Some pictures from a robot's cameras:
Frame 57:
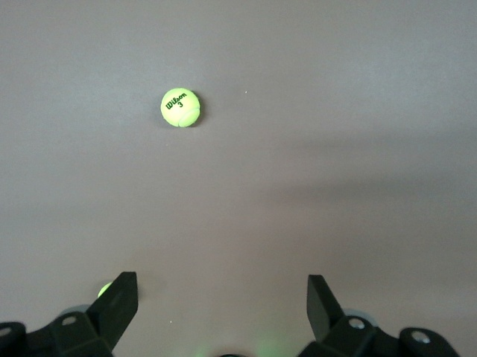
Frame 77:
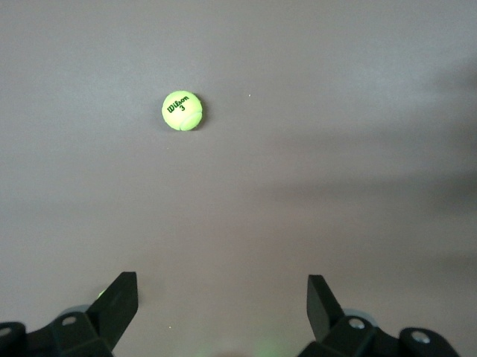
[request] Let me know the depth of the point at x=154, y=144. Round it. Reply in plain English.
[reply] The point at x=154, y=144 has a depth from the camera of 55 centimetres.
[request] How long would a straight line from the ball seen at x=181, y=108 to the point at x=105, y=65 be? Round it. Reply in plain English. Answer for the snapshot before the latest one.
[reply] From the ball seen at x=181, y=108 to the point at x=105, y=65 it is 18 centimetres.
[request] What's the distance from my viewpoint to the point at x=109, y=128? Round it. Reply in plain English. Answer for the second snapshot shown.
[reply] From the lens, the point at x=109, y=128 is about 54 centimetres away.
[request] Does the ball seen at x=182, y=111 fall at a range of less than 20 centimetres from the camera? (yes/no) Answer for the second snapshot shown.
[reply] no
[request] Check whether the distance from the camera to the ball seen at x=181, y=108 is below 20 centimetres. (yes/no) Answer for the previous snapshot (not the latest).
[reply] no
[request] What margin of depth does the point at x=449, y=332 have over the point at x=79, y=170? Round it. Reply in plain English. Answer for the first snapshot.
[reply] Taking the point at x=79, y=170 as the reference, the point at x=449, y=332 is farther away by 9 centimetres.
